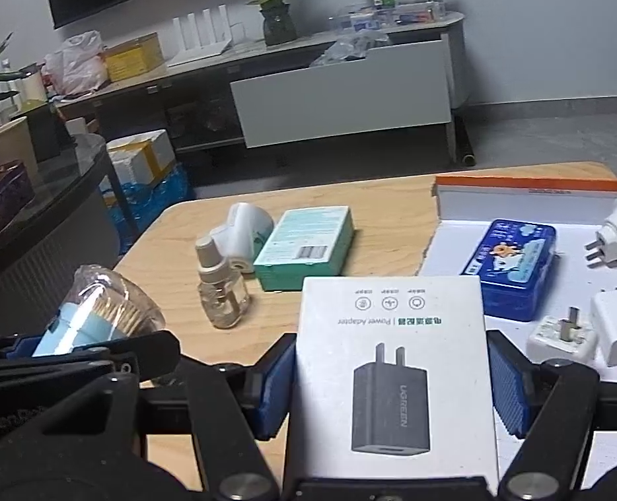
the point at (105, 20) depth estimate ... 1753 millimetres
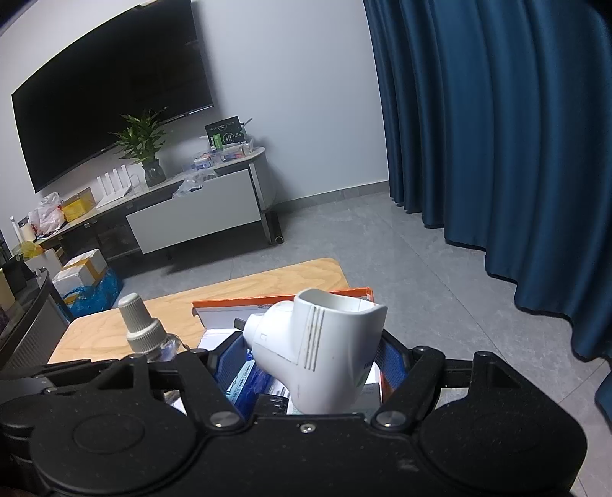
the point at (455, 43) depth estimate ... 655 millimetres
